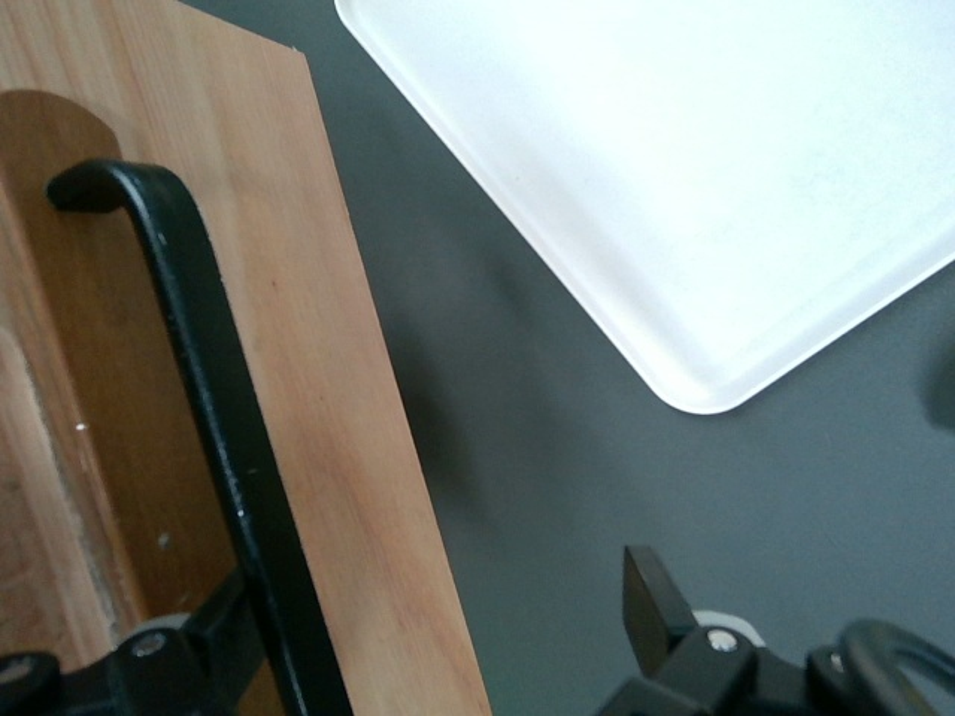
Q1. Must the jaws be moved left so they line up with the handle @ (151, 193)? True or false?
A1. True

